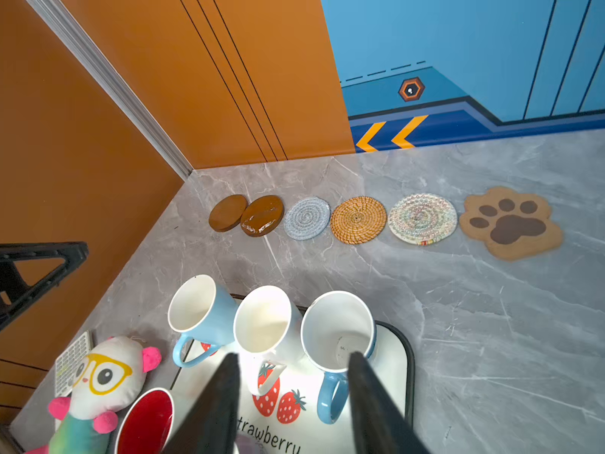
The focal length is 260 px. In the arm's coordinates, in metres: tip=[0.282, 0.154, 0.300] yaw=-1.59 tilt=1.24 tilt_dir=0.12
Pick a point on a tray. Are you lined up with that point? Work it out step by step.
Tray: at (390, 365)
Going straight down, the gripper lands at: (386, 436)
Offset right in the picture: about 0.022 m
Offset up in the picture: about 0.066 m
Picture right, in the arm's axes = (cos(yaw), sin(yaw)) = (cos(-1.59), sin(-1.59)) = (-0.019, -1.000)
Picture up, in the arm's axes = (-sin(yaw), cos(yaw)) = (1.000, -0.019)
Move = offset right * picture right + offset up * picture up = 0.022 * (-0.019, -1.000) + 0.066 * (1.000, -0.019) = (0.066, -0.023) m
Goal = tip + move = (0.282, 0.154) + (0.066, -0.023) = (0.348, 0.131) m
Distance to move = sqrt(0.066^2 + (-0.023)^2) = 0.070 m
Lined up (within 0.02 m)? 0.070 >= 0.02, so no
